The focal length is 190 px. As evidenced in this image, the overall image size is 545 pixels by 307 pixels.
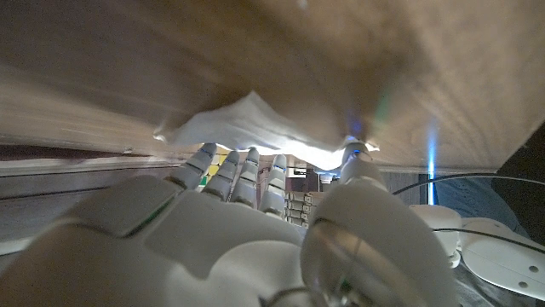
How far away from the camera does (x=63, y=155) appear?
0.510m

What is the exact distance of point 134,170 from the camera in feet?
1.976

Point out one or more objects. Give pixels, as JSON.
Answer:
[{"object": "paper towel", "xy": [255, 128]}]

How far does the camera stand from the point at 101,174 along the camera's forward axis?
0.556 meters

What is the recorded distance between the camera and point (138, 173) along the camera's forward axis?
0.608 meters
